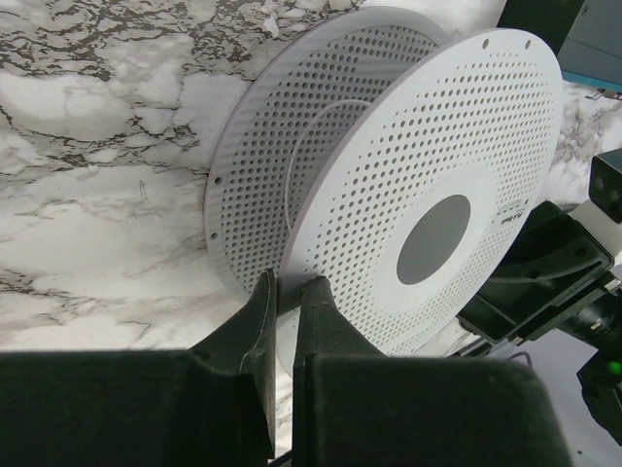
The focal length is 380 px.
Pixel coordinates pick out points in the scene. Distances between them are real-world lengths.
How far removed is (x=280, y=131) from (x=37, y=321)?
0.140 metres

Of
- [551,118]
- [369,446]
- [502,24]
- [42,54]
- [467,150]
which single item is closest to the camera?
[369,446]

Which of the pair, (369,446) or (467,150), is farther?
(467,150)

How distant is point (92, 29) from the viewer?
12.4 cm

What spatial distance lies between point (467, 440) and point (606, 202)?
0.325m

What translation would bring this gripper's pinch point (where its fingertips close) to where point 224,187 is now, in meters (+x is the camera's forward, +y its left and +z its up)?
(0.035, 0.036, 0.043)

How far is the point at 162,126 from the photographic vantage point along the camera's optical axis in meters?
0.153

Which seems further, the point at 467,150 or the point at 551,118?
the point at 551,118

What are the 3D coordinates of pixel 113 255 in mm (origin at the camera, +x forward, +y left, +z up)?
(171, 91, -8)

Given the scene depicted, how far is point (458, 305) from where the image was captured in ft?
0.844

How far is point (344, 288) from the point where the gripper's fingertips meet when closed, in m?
0.023

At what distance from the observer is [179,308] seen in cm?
21.0

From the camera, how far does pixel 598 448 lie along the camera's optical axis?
27.58 inches

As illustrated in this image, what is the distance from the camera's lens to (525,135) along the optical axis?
18.7 centimetres

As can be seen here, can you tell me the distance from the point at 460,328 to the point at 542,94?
40.5 centimetres

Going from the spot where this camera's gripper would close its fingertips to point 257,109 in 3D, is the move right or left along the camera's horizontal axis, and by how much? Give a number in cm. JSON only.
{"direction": "left", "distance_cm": 1.9}

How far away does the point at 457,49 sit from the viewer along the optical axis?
0.126 m

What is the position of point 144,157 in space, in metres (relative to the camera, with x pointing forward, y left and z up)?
(0.156, 0.070, 0.033)

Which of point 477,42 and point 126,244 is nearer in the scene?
point 477,42

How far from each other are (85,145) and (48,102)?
0.018 metres

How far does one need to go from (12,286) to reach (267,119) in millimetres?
128

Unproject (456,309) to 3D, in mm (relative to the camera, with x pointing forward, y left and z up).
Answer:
(258, -97, -49)

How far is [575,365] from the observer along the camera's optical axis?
29.13 inches

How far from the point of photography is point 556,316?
27.7cm

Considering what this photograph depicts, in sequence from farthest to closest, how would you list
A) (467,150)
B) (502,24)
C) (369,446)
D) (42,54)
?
(502,24) → (467,150) → (42,54) → (369,446)

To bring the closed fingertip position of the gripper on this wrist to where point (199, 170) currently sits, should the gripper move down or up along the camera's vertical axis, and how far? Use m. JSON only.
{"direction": "up", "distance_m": 0.049}

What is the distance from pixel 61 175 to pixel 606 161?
1.084 feet
